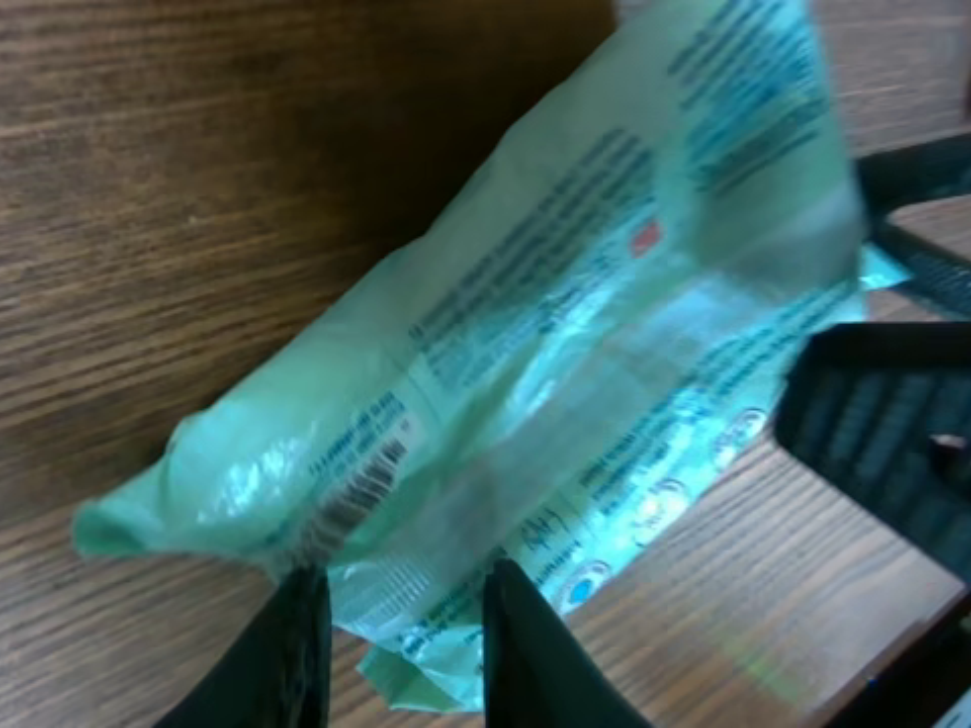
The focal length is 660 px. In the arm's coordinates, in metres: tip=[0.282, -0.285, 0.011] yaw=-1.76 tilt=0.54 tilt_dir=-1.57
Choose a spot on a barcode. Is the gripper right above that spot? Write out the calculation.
Barcode: at (348, 506)
Going straight down, the gripper lands at: (399, 591)
Gap right in the image ≈ -0.006 m
Gap up in the image ≈ 0.013 m
Image right, in the arm's axes = (cos(yaw), sin(yaw)) = (cos(-1.76), sin(-1.76)) = (-0.188, -0.982)
Image up, in the arm's axes = (-sin(yaw), cos(yaw)) = (0.982, -0.188)
Move = gap right × image right + gap up × image up = -0.006 × (-0.188, -0.982) + 0.013 × (0.982, -0.188) = (0.014, 0.003) m
New position = tip + move = (0.282, -0.285) + (0.014, 0.003) = (0.296, -0.282) m
Distance to move = √(0.014² + 0.003²) = 0.014 m
Lined up (within 0.02 m)? 0.014 < 0.02, so yes
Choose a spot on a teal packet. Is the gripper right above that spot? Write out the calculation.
Teal packet: at (522, 393)
Going straight down, the gripper lands at: (399, 591)
Gap right in the image ≈ 0.021 m
Gap up in the image ≈ 0.027 m
Image right, in the arm's axes = (cos(yaw), sin(yaw)) = (cos(-1.76), sin(-1.76)) = (-0.188, -0.982)
Image up, in the arm's axes = (-sin(yaw), cos(yaw)) = (0.982, -0.188)
Move = gap right × image right + gap up × image up = 0.021 × (-0.188, -0.982) + 0.027 × (0.982, -0.188) = (0.023, -0.026) m
New position = tip + move = (0.282, -0.285) + (0.023, -0.026) = (0.305, -0.311) m
Distance to move = √(0.023² + (-0.026)²) = 0.035 m
Lined up (within 0.02 m)? 0.035 ≥ 0.02, so no
